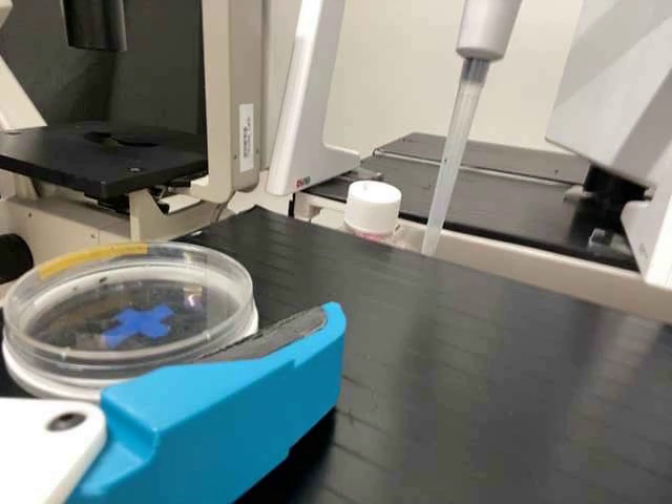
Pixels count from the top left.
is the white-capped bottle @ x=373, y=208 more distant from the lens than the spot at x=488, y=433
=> yes
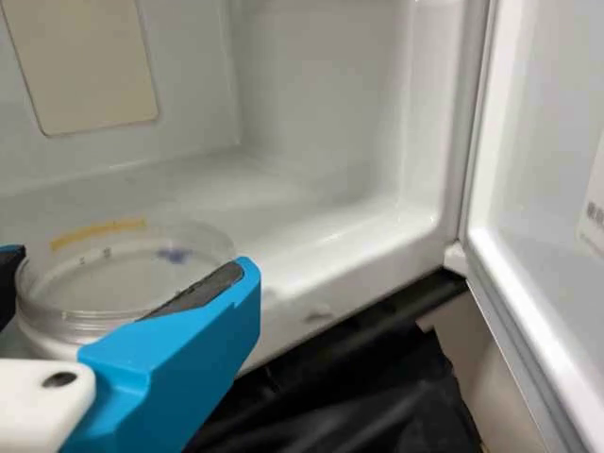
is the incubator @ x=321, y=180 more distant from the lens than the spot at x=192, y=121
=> no
